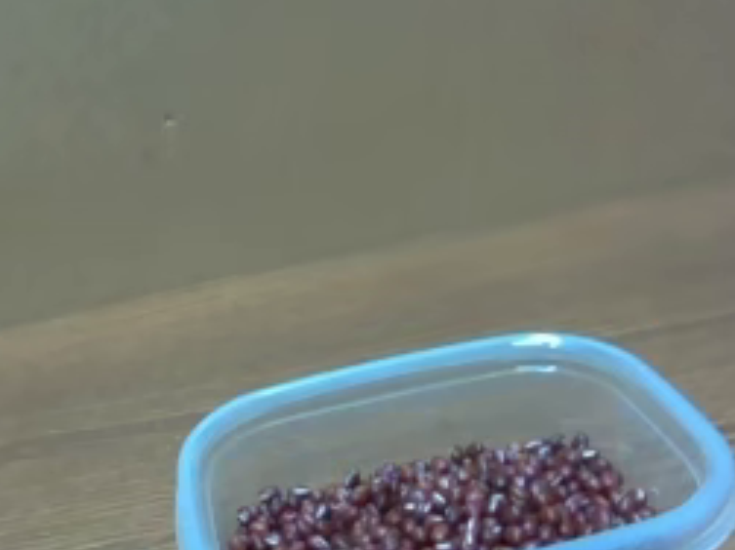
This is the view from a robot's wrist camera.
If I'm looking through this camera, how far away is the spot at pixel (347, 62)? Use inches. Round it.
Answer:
Approx. 23 inches
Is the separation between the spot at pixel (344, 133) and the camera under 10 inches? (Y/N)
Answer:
N
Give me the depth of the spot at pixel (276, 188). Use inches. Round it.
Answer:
Approx. 24 inches
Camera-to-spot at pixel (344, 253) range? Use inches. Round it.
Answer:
Approx. 25 inches
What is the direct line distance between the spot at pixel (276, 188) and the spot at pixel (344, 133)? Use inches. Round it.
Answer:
Approx. 2 inches
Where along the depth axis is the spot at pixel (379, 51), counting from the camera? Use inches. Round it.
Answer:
Approx. 23 inches
